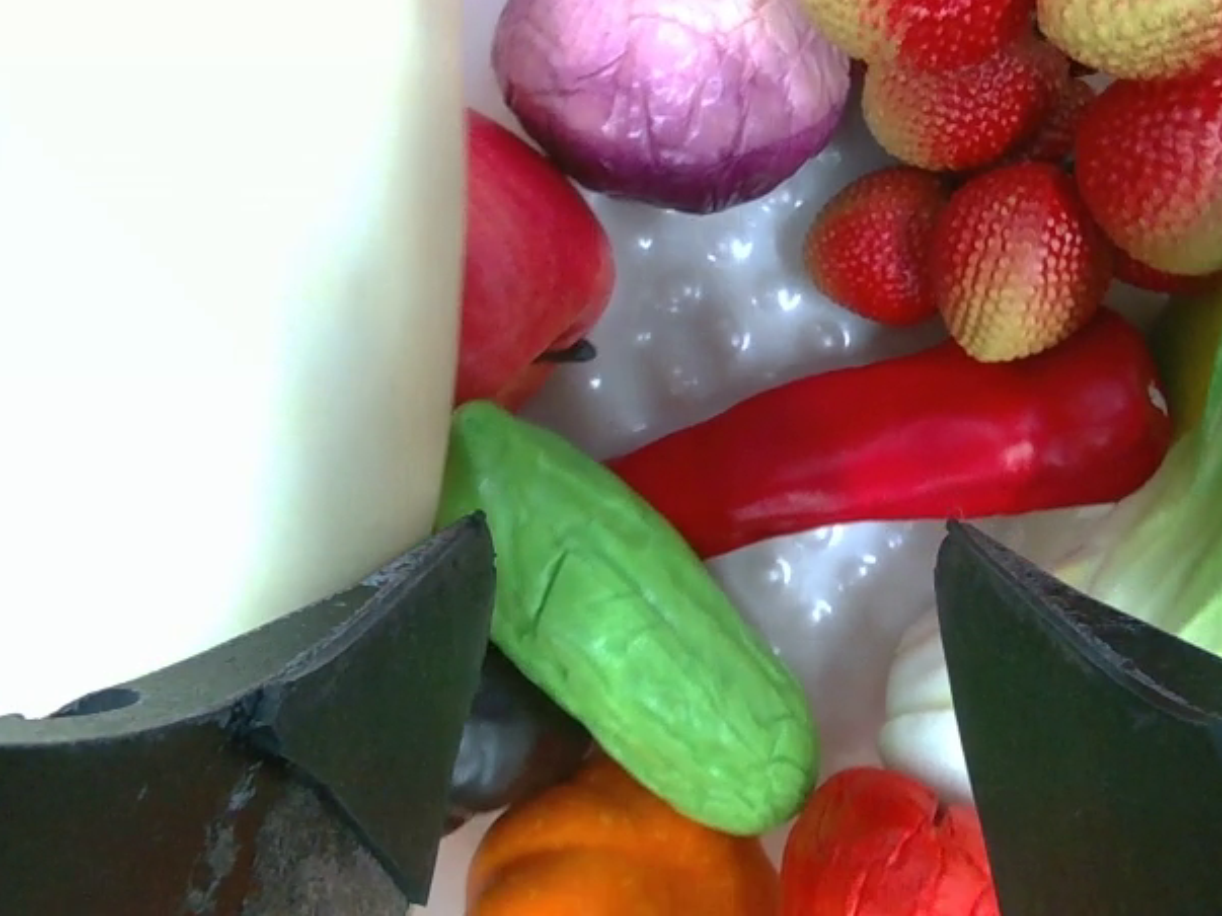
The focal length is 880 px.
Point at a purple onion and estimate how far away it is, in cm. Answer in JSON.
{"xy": [667, 65], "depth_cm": 15.9}
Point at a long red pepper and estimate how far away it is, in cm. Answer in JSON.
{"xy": [904, 436], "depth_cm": 19.1}
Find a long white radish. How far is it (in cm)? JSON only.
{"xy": [150, 288], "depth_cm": 11.1}
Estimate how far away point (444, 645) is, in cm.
12.1
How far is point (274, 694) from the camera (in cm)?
7.6
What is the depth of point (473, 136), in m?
0.169
